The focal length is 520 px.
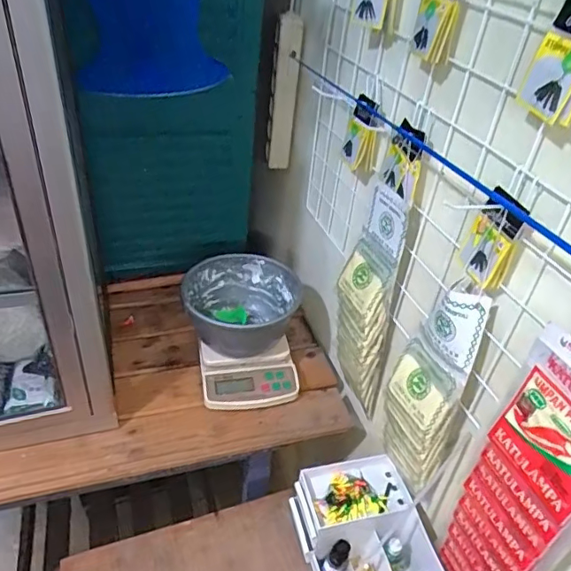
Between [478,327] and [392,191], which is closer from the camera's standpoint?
[478,327]

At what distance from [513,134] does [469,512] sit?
0.41 m

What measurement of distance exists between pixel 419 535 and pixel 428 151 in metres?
0.53

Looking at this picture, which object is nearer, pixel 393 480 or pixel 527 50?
pixel 527 50

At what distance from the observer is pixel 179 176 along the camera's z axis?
101.1 cm

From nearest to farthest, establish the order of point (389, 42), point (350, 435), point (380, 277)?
1. point (389, 42)
2. point (380, 277)
3. point (350, 435)

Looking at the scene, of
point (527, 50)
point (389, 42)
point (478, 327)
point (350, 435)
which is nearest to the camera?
point (527, 50)

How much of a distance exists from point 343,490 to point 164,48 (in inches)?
26.07

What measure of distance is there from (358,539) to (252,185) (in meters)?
0.66

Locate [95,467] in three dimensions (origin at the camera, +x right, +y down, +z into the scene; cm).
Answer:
(-26.9, 25.8, 74.8)

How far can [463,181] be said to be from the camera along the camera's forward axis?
0.57 m

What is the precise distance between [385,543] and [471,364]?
0.29 metres

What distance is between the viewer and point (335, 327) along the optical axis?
2.798ft

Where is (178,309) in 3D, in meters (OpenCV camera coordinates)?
(-0.208, 0.046, 1.021)

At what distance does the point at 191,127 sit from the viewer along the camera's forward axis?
2.930 feet

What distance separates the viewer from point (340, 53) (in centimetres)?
75.3

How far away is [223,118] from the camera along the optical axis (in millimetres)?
901

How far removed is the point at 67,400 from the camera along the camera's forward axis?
0.77 metres

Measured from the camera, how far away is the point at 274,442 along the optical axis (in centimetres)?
81.8

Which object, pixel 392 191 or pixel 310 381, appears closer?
pixel 392 191

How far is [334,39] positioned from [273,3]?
103 millimetres

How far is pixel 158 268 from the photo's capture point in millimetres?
1112

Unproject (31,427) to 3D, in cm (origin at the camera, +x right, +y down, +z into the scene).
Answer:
(-35.8, 20.0, 74.6)
